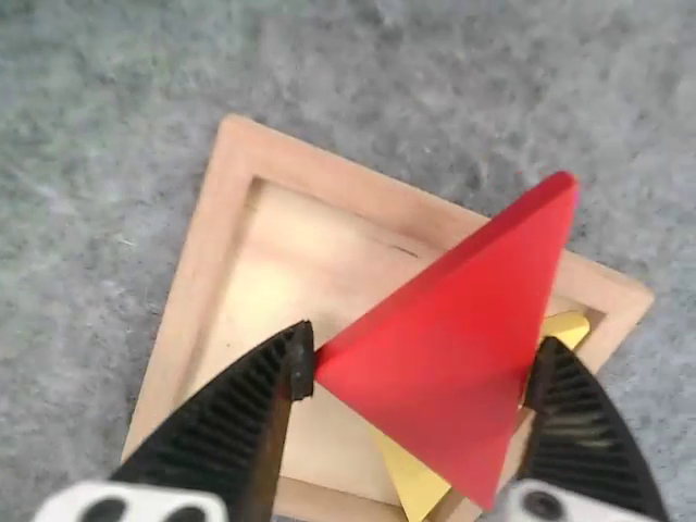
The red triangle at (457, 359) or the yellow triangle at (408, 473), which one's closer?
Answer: The red triangle is closest.
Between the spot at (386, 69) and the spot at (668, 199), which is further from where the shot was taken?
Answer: Looks like the spot at (668, 199).
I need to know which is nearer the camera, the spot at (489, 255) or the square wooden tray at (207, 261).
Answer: It's the spot at (489, 255).
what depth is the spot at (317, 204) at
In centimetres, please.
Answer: The camera is 12.8 cm from the spot at (317, 204).
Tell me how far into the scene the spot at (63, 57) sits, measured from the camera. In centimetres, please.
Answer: Estimated at 11.1 cm.
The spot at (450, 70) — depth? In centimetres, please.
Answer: Roughly 11.9 cm from the viewpoint.
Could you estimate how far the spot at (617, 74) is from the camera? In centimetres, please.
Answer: Estimated at 12.3 cm.
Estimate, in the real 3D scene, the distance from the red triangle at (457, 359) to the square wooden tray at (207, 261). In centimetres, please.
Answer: About 7.0 cm apart.
